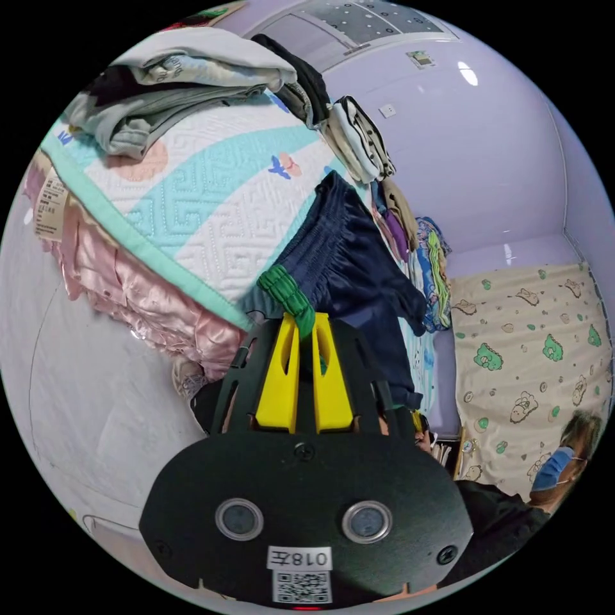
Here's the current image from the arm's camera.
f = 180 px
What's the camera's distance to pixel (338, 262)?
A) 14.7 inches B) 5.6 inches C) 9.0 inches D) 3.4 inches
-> A)
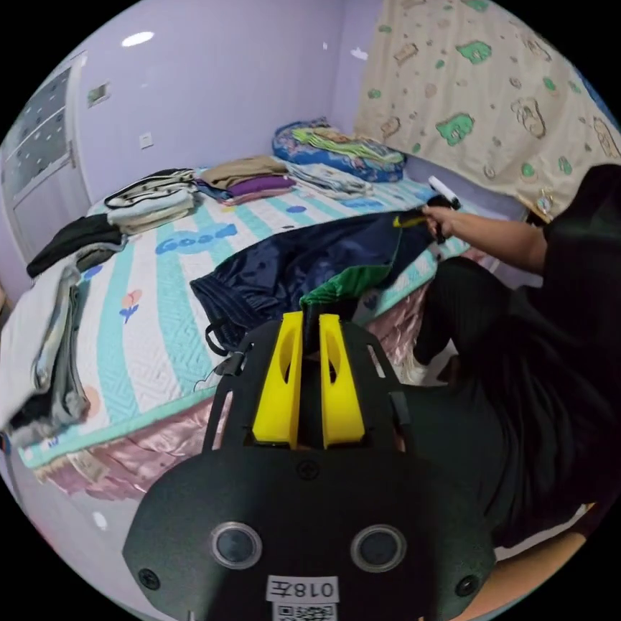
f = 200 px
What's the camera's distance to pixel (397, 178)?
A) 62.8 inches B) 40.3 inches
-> A)
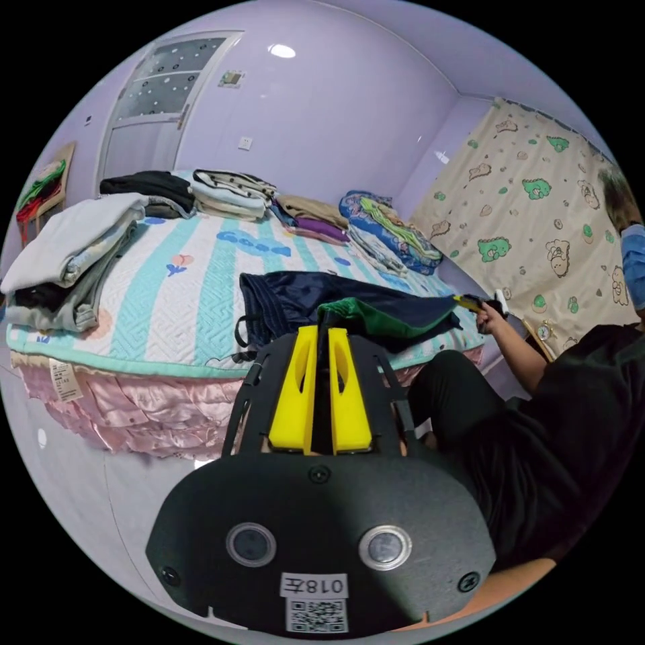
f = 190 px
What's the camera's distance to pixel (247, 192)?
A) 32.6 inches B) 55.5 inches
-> A)
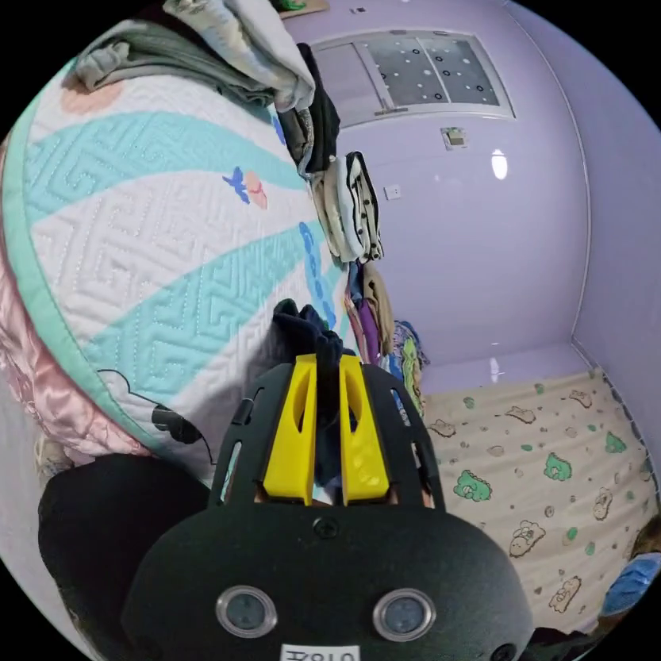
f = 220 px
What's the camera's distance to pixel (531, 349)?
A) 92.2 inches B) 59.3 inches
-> A)
